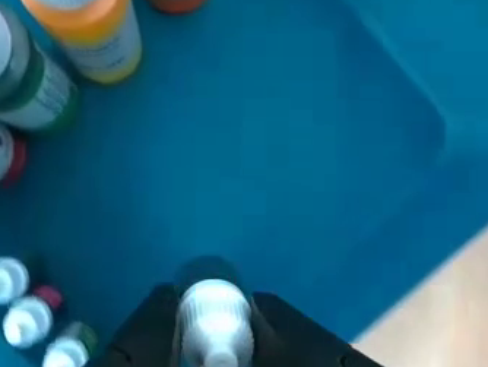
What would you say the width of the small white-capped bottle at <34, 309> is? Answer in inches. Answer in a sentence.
For the small white-capped bottle at <34, 309>, the width is 0.8 in.
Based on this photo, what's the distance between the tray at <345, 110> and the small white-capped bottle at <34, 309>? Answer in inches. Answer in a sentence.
The Euclidean distance from the tray at <345, 110> to the small white-capped bottle at <34, 309> measures 6.6 in.
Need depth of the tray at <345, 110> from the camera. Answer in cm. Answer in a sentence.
In camera coordinates, the tray at <345, 110> has a depth of 22.5 cm.
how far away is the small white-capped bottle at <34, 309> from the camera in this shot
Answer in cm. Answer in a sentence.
The small white-capped bottle at <34, 309> lies at roughly 19.7 cm from the camera.
